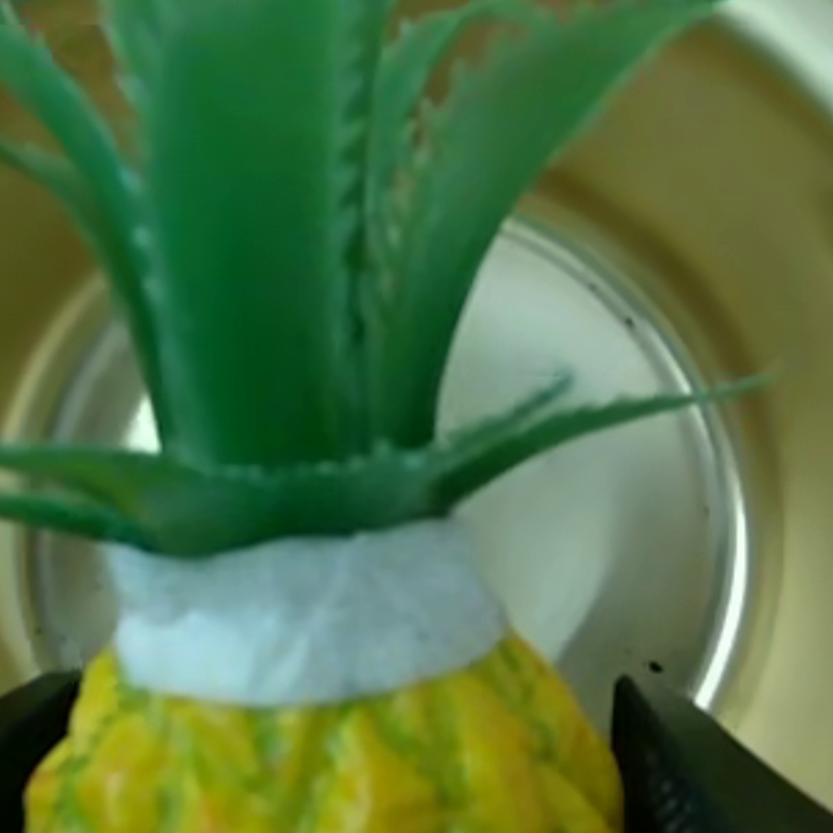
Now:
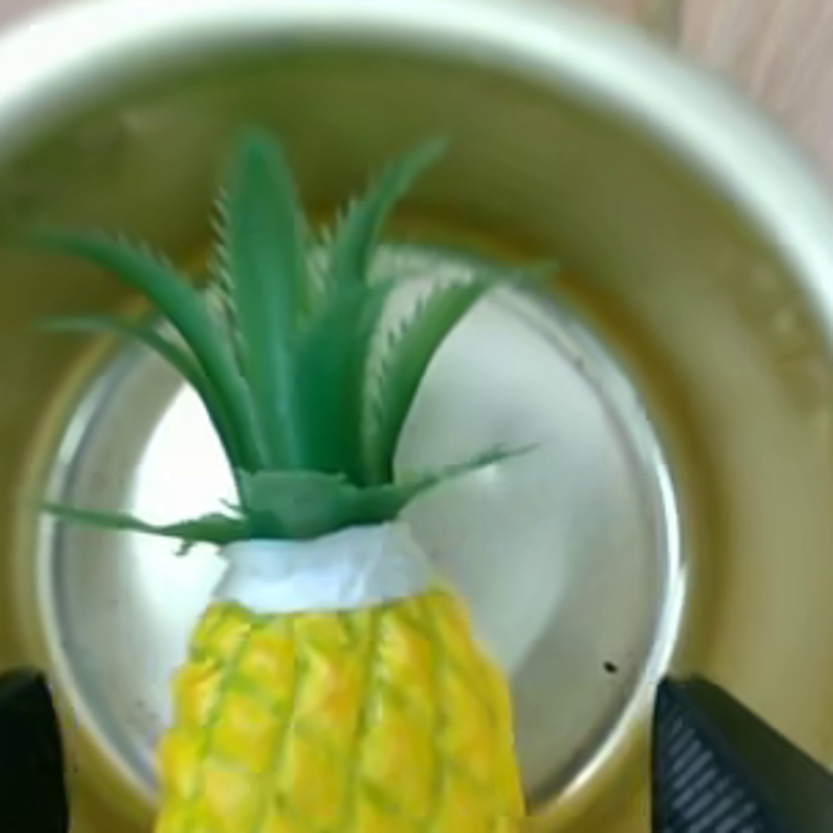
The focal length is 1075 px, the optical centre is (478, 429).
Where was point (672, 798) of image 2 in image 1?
on the gripper
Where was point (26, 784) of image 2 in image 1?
on the gripper
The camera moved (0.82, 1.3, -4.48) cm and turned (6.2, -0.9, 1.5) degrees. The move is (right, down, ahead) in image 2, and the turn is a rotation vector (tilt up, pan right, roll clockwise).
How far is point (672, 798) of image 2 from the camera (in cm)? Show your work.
Match in image 1: it moves with the camera, so can't triangulate
Estimated depth ~ 10.7 cm
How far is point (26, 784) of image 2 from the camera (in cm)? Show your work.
Match in image 1: it moves with the camera, so can't triangulate
Estimated depth ~ 10.8 cm
